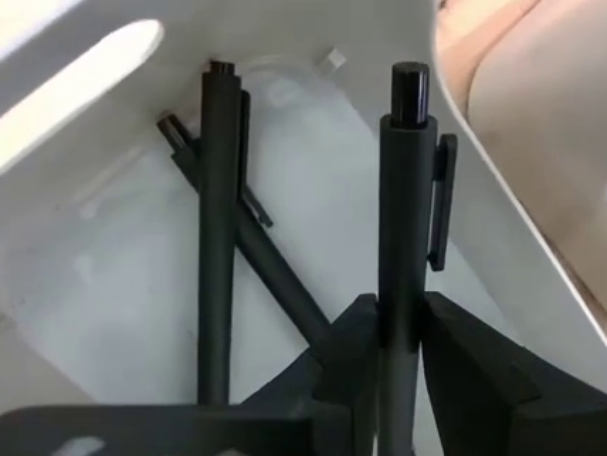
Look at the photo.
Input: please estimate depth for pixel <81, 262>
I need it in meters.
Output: 0.154 m from the camera.
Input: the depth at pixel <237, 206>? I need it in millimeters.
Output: The camera is 148 mm from pixel <237, 206>.
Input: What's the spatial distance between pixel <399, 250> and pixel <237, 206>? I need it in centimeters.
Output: Somewhere around 6.8 cm.
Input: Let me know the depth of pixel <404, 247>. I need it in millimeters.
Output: About 94 mm from the camera.
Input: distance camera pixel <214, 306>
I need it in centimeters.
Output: The depth is 14.8 cm.
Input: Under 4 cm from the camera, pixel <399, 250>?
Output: No
